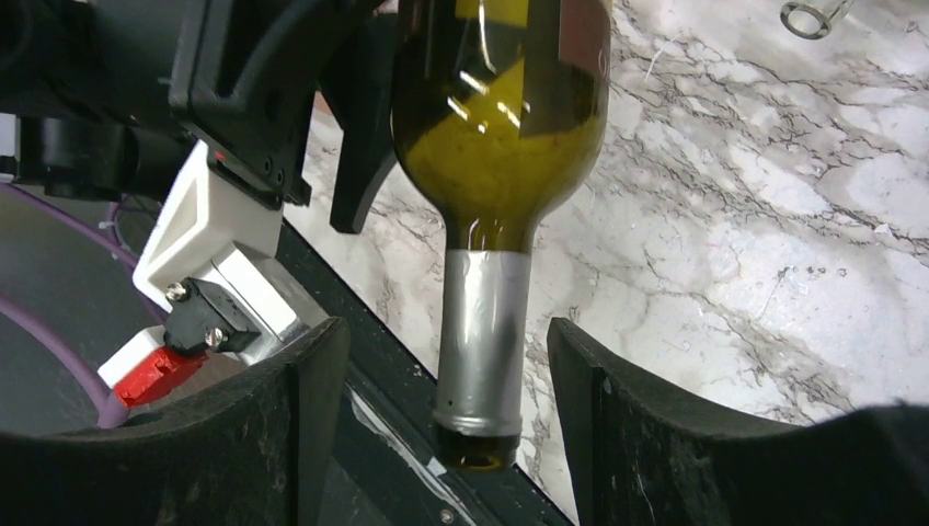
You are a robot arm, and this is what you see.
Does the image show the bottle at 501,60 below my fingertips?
No.
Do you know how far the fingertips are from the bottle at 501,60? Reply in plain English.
Something like 7.9 cm.
